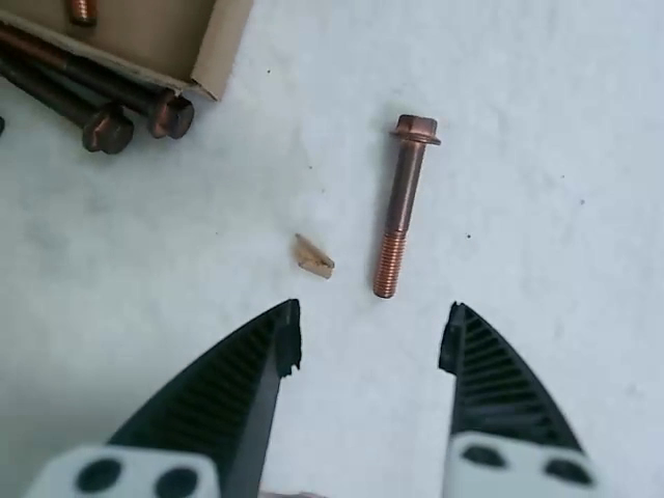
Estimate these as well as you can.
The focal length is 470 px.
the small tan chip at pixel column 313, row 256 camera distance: 0.20 m
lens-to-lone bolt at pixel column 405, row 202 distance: 0.19 m
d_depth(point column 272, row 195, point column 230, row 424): 0.11 m
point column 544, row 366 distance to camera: 0.21 m
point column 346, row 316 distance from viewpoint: 0.20 m
